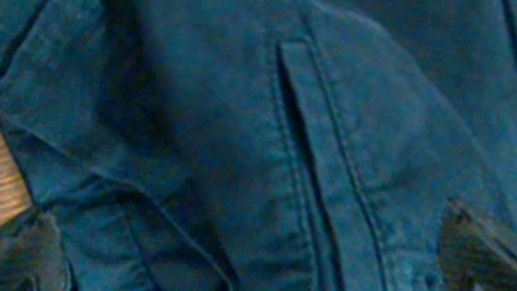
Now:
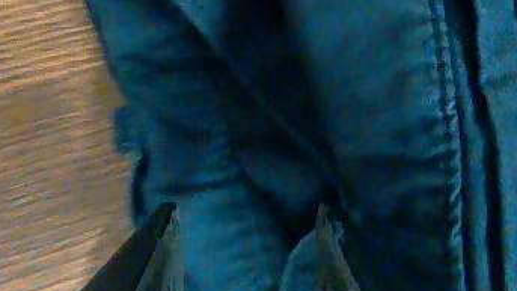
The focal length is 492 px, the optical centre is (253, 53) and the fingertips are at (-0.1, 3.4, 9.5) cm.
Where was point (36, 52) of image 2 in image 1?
out of view
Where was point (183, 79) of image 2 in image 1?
[100, 213]
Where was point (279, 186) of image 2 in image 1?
out of view
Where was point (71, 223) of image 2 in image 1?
out of view
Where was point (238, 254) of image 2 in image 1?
out of view
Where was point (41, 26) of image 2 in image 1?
out of view
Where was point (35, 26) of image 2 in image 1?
out of view
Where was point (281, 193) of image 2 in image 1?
out of view
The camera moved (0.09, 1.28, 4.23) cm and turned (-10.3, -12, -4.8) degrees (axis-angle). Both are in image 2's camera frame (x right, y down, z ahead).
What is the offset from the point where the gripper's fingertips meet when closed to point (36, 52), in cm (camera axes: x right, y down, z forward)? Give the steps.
In image 1: out of view, so can't triangulate
Depth by eye ≈ 13.6 cm
Right of the camera = (x - centre x) * depth / focal length = (36 - 253) * 13.6 / 492 = -6.0 cm
Down from the camera = (y - centre y) * depth / focal length = (52 - 53) * 13.6 / 492 = 0.0 cm
Offset = (right, down, depth) - fingertips = (-6.0, 0.0, 13.6) - (-0.1, 3.4, 9.5) = (-5.9, -3.4, 4.1) cm
Between the fingers? no
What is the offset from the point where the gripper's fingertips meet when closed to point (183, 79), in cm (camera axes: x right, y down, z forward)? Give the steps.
In image 1: (100, 213)
Lens distortion: small, but the shift is too small to rely on once the turn is undone
Depth by eye ≈ 13.3 cm
Right of the camera = (x - centre x) * depth / focal length = (183 - 253) * 13.3 / 492 = -1.9 cm
Down from the camera = (y - centre y) * depth / focal length = (79 - 53) * 13.3 / 492 = 0.7 cm
Offset = (right, down, depth) - fingertips = (-1.9, 0.7, 13.3) - (-0.1, 3.4, 9.5) = (-1.8, -2.7, 3.8) cm
Between the fingers? no
